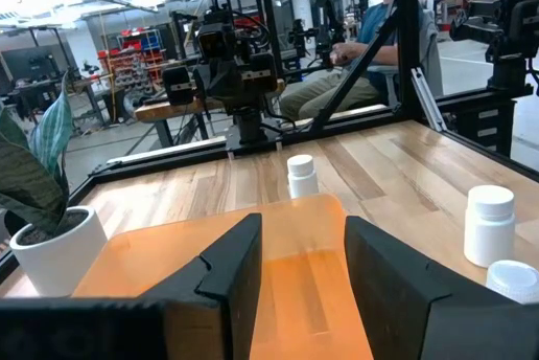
the white bottle cap near x=515, y=279 L/R = right
depth reading for the white bottle cap near x=515, y=279 (centimeters) = 24.5
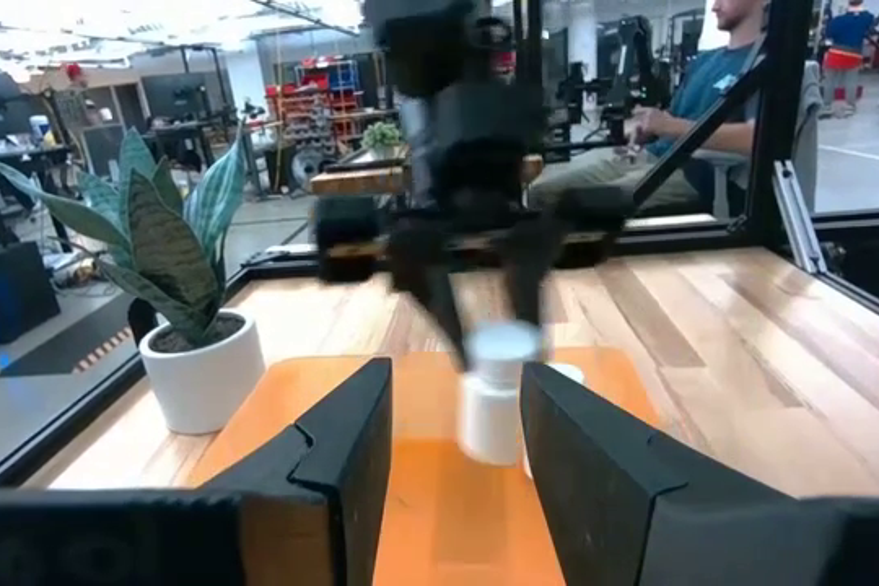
the white bottle cap near x=503, y=342 L/R = right
depth reading for the white bottle cap near x=503, y=342 (centimeters) = 27.5
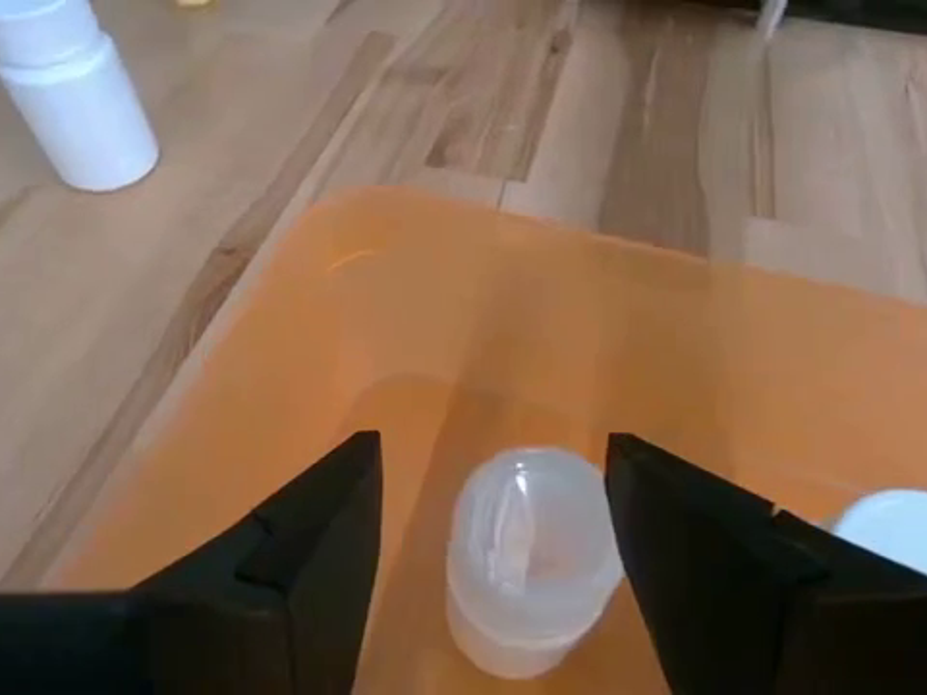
the bottle near x=60, y=70 L/R = left
depth reading for the bottle near x=60, y=70 (centimeters) = 21.4
